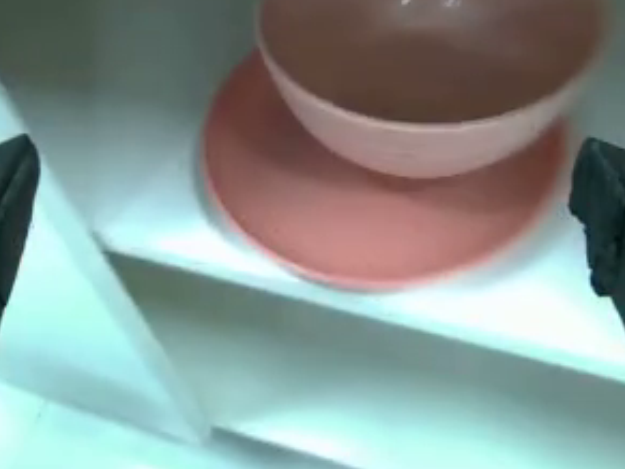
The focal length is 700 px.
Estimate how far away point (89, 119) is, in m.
0.37
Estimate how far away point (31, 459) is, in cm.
68.1
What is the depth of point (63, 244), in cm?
31.0
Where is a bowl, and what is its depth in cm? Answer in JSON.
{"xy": [432, 13], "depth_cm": 33.0}
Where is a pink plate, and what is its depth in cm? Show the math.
Pixel: (372, 231)
Endpoints: (205, 149), (532, 223)
Apparent size = √((532 − 205)² + (223 − 149)²) = 335 px
Real size ≈ 14.7 cm
Distance = focal length × real size ÷ apparent size = 700 × 14.7 ÷ 335 = 30.7 cm
